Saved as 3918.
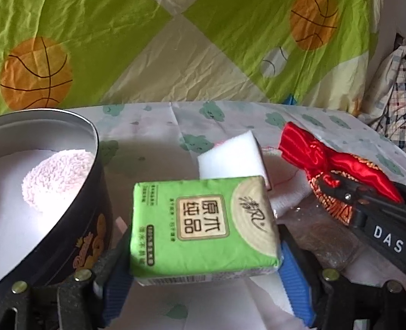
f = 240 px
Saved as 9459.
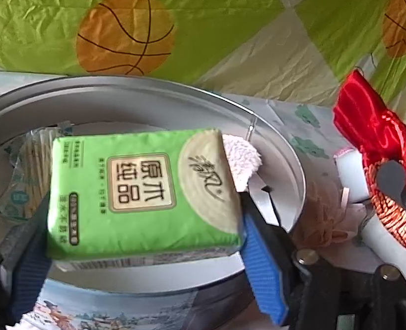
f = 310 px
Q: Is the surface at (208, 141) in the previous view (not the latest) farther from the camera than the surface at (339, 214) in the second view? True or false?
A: True.
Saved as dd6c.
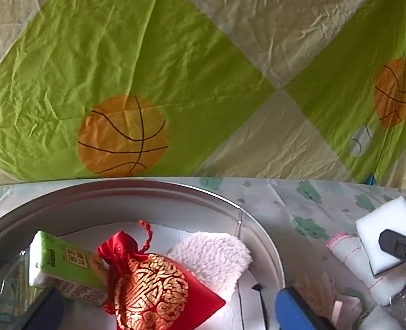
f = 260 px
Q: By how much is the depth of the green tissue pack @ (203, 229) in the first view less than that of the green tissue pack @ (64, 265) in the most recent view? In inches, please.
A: 2.3 inches.
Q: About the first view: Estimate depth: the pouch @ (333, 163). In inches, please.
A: 6.3 inches.
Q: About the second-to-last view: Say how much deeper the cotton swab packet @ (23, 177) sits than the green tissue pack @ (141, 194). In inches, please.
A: 3.7 inches.
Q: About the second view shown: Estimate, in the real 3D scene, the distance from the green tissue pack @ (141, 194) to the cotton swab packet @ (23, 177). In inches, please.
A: 5.7 inches.
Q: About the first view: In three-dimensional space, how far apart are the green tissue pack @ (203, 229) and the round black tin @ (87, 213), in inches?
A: 3.2 inches.
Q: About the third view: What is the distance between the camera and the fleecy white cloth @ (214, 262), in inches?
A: 8.0 inches.
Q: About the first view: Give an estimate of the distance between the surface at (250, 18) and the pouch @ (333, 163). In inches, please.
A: 13.9 inches.
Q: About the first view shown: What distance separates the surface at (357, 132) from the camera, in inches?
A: 17.1 inches.
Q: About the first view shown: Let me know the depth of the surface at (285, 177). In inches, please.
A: 8.7 inches.
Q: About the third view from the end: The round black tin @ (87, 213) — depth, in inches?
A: 5.3 inches.
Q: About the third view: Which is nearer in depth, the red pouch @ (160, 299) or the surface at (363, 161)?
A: The red pouch @ (160, 299).
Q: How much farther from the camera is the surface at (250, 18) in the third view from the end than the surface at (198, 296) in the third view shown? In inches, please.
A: 8.4 inches.
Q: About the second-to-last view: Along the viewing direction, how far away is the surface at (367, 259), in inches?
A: 9.7 inches.
